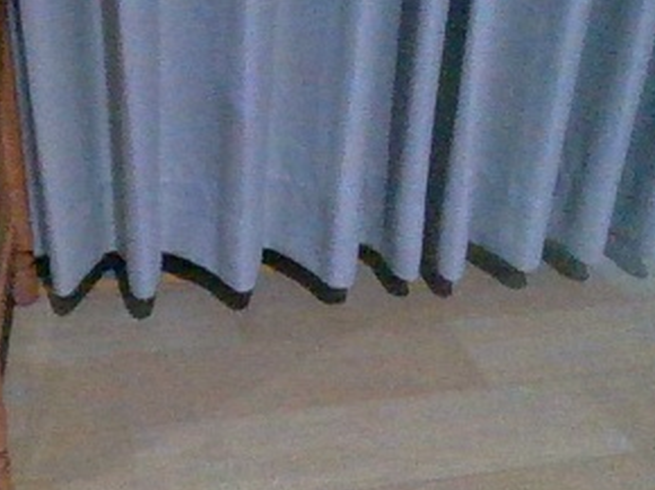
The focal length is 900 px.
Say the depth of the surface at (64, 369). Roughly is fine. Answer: About 1033 millimeters.
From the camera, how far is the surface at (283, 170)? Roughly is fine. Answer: The surface at (283, 170) sits about 1050 millimeters away.
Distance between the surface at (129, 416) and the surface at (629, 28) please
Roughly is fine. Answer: Around 695 millimeters.
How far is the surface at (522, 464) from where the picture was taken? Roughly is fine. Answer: 971 millimeters or so.
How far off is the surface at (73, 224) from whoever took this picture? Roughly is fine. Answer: Estimated at 997 millimeters.
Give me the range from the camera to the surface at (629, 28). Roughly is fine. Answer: Depth: 1032 millimeters.
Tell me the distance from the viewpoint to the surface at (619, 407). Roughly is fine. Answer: Looks like 1056 millimeters.
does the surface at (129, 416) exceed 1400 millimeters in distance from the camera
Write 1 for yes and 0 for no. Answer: 0
